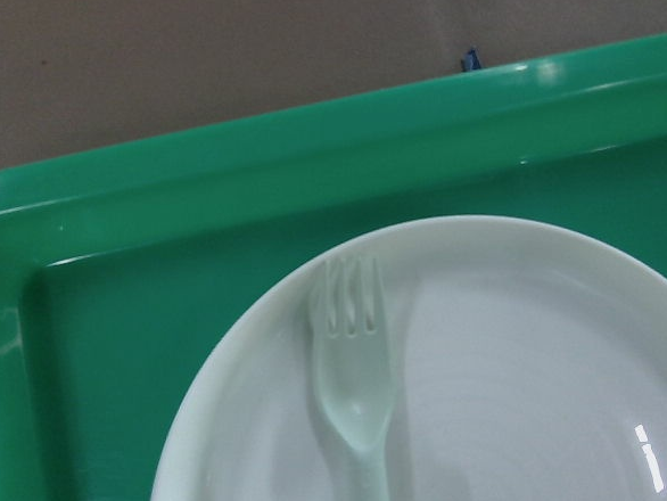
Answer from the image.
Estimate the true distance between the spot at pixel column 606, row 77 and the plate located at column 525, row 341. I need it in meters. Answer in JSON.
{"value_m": 0.087}
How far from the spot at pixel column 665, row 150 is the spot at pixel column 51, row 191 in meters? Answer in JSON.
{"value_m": 0.204}
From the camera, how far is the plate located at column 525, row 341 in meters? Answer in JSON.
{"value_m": 0.179}
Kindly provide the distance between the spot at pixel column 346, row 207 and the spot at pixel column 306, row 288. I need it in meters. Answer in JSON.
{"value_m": 0.034}
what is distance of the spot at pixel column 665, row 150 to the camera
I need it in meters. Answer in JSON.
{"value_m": 0.191}
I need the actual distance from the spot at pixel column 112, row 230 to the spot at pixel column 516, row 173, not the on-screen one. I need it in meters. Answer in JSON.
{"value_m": 0.138}
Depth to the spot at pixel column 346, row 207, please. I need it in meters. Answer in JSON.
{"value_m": 0.196}
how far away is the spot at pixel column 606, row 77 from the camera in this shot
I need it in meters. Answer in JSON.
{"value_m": 0.164}
